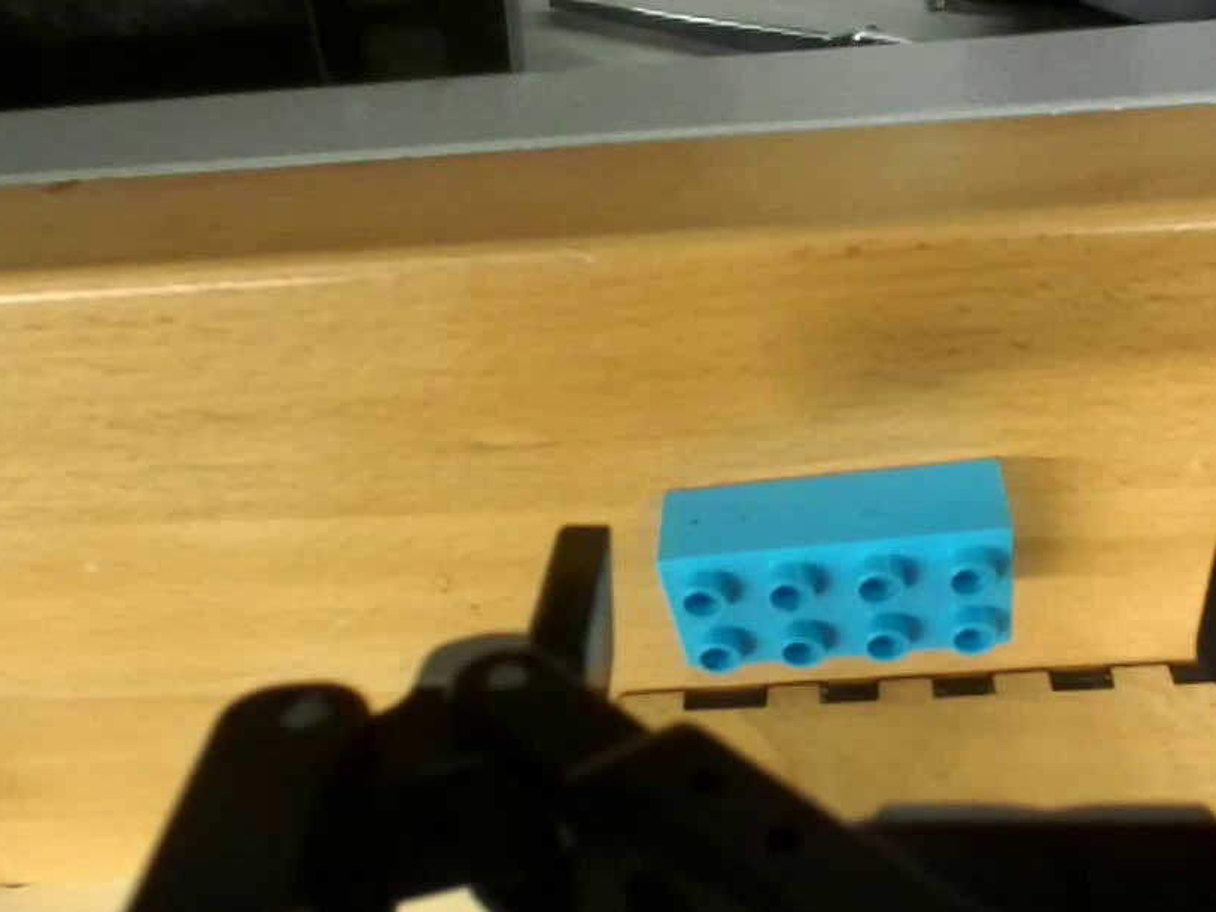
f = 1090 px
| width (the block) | 0.035 m. |
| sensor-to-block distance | 0.198 m. |
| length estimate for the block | 0.063 m. |
